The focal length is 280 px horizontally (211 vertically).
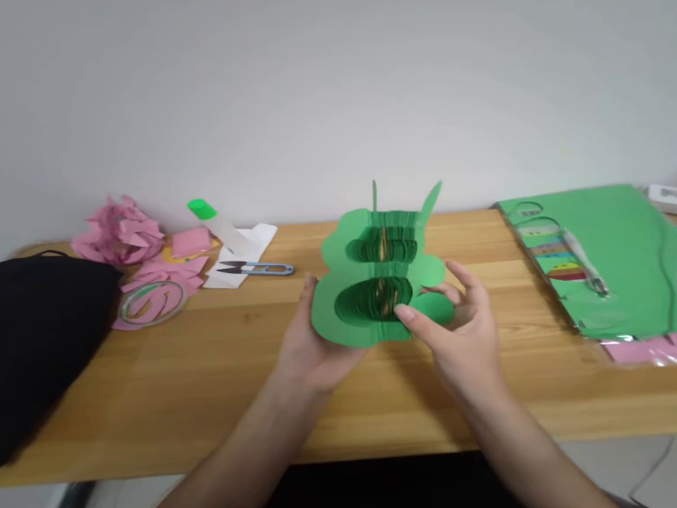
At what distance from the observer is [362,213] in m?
0.20

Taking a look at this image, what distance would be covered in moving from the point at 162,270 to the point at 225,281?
0.334 ft

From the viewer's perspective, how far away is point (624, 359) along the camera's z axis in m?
0.28

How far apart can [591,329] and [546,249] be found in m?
0.14

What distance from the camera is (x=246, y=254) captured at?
0.45 meters

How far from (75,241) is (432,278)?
47.9cm

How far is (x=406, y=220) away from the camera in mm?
211

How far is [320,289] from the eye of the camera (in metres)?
0.22

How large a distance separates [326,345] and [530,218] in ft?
1.31

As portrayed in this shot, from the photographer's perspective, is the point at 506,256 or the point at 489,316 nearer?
the point at 489,316

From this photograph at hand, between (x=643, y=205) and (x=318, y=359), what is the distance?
0.53 m

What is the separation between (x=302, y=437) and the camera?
21.9 cm

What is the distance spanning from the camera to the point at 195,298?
0.42 metres

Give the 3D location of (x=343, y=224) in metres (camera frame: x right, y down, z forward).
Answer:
(0.004, -0.029, 0.210)

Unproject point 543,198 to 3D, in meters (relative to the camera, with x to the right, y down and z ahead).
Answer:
(0.339, -0.122, 0.422)

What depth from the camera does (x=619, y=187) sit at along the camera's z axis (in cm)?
39.0

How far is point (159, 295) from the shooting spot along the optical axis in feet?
1.43

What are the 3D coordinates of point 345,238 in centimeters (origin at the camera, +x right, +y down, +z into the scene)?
(0.6, -1.6, 21.1)

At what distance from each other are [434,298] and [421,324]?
0.05 m
